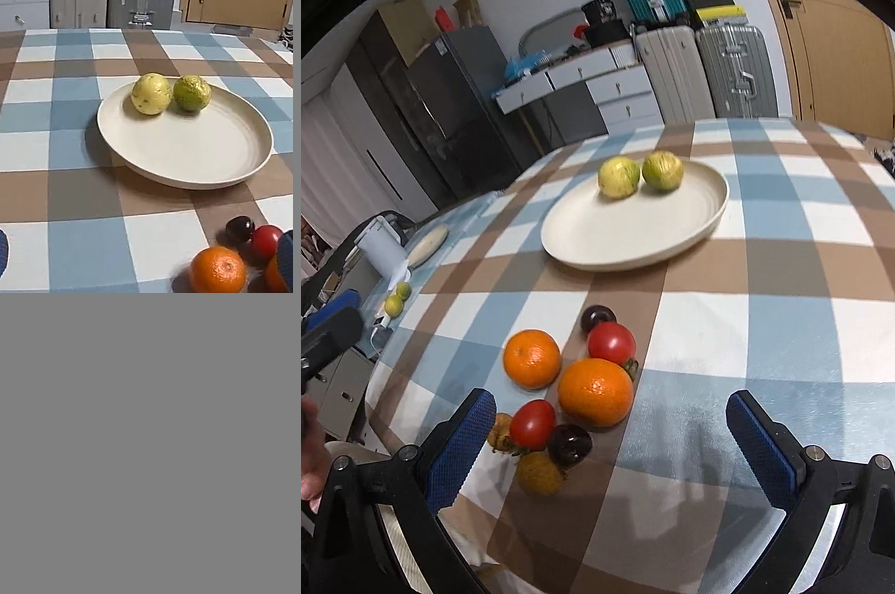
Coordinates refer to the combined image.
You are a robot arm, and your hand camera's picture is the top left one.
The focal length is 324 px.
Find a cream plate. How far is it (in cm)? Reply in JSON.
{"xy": [192, 153], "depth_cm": 39.5}
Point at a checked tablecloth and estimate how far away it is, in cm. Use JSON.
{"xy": [66, 185], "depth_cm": 33.9}
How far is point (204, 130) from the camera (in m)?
0.434
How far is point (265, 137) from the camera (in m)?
0.405
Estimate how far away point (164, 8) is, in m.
1.867
